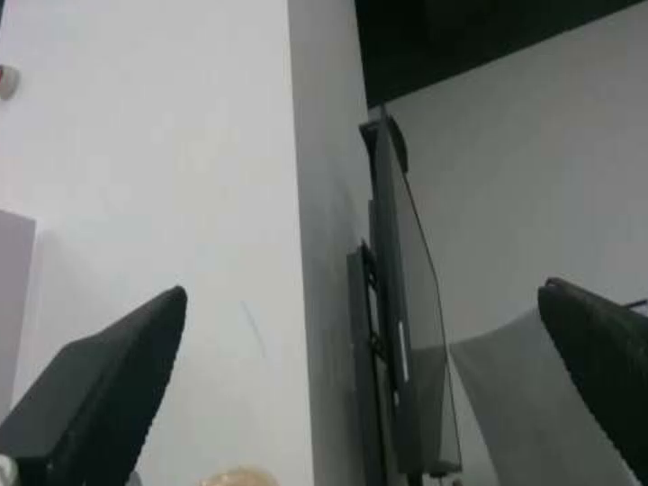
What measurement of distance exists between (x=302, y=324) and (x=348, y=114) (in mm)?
776

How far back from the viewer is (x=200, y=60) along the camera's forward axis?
113.0 centimetres

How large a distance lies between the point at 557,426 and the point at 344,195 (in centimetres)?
93.3

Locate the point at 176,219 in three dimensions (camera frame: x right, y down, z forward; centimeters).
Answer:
(-35.3, -4.2, 105.3)

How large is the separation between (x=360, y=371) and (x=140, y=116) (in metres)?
0.78

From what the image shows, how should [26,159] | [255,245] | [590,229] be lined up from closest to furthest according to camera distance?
[255,245], [26,159], [590,229]

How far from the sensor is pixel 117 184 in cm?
116.8

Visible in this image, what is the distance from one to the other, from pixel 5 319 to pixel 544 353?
5.247ft

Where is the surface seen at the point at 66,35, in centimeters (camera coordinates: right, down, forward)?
(-84.6, -51.0, 143.8)

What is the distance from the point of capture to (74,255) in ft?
3.90

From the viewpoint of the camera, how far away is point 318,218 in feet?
3.41

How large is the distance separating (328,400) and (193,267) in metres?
0.38

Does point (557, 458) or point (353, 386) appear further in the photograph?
point (557, 458)

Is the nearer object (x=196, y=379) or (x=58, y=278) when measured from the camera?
(x=196, y=379)

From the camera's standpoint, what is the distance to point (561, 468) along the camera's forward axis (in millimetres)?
1492

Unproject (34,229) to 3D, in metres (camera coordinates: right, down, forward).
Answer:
(-0.850, -0.028, 1.284)

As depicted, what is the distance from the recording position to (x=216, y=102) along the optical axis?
42.29 inches

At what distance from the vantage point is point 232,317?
36.91 inches

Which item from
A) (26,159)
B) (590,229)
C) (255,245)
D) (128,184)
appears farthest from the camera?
(590,229)

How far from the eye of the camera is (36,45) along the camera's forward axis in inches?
59.33

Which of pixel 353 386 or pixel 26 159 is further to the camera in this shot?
pixel 26 159

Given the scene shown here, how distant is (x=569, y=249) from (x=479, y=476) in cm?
110.2

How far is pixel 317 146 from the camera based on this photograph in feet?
3.62
